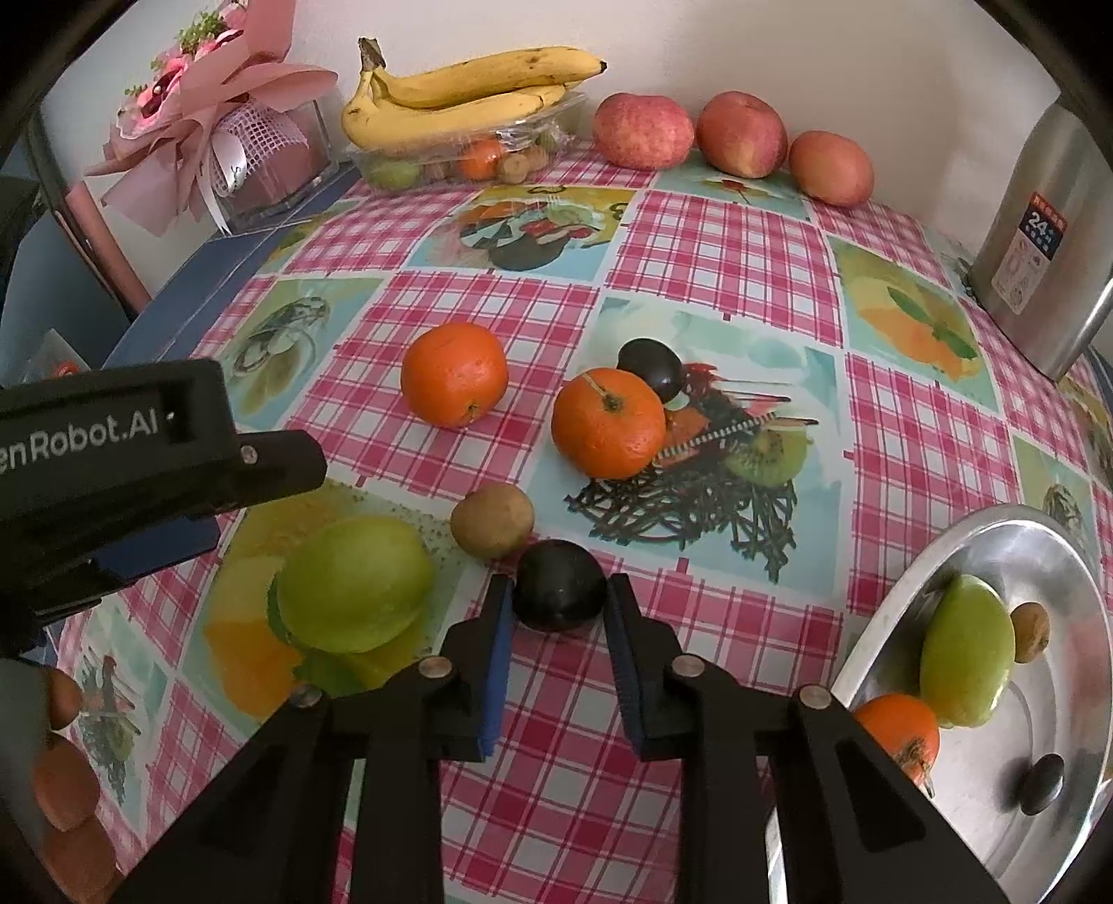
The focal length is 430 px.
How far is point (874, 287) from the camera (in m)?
0.18
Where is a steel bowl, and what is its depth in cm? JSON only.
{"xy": [904, 591], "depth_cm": 8.6}
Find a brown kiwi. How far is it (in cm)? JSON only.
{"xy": [492, 520], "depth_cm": 12.5}
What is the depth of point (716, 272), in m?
0.19
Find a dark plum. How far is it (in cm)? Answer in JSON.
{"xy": [559, 587], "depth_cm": 11.2}
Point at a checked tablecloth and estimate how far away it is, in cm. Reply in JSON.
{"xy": [732, 229], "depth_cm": 21.1}
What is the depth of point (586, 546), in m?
0.14
